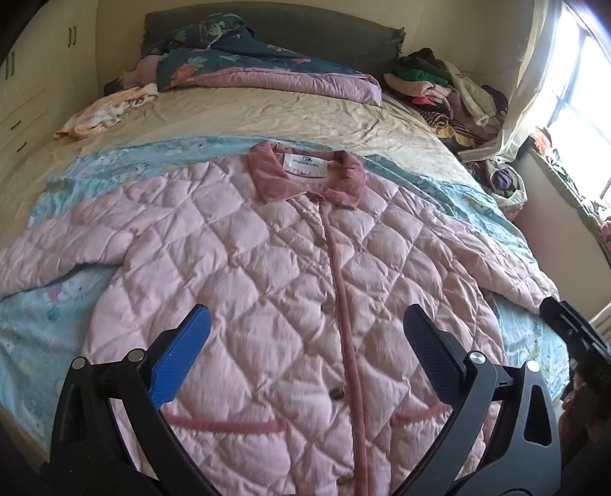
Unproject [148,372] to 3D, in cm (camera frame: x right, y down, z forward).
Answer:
(-5.2, 4.3, 5.6)

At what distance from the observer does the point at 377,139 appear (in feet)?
2.333

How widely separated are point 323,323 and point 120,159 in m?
0.580

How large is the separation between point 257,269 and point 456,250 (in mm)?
325

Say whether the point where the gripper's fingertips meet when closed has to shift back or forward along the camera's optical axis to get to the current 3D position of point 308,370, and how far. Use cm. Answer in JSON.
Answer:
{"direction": "forward", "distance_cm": 7.0}

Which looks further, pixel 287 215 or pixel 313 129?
pixel 313 129

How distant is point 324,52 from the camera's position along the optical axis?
53.42 inches

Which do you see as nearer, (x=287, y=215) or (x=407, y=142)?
(x=287, y=215)

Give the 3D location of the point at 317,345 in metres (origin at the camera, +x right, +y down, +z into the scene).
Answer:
(0.011, 0.103, 0.221)

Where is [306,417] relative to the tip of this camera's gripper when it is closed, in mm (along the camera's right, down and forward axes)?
(1, 120, 36)

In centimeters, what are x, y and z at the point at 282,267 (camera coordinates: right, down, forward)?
(-2.8, 3.0, 28.3)

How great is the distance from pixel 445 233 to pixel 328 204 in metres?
0.224

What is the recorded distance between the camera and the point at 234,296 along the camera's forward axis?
0.241 m

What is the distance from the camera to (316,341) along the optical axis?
22.4cm

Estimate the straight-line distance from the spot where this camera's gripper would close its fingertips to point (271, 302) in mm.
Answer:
125

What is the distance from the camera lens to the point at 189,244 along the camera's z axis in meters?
0.277

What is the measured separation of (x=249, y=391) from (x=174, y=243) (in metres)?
0.202

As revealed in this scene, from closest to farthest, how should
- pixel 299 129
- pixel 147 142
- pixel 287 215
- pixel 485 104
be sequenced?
pixel 287 215 < pixel 147 142 < pixel 299 129 < pixel 485 104

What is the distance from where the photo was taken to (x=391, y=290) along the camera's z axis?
0.930 feet

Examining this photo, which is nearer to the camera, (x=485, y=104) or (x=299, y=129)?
(x=299, y=129)

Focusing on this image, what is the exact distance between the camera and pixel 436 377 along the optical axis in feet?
0.227

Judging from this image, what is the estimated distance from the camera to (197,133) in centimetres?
53.8

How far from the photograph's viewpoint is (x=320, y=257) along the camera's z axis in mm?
305

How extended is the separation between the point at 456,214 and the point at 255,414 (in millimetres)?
575

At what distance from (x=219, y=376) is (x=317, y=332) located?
0.108 metres

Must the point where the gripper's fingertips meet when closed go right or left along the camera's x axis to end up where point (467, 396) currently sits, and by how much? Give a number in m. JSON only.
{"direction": "right", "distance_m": 0.046}

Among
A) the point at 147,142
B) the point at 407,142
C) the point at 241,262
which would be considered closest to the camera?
the point at 241,262
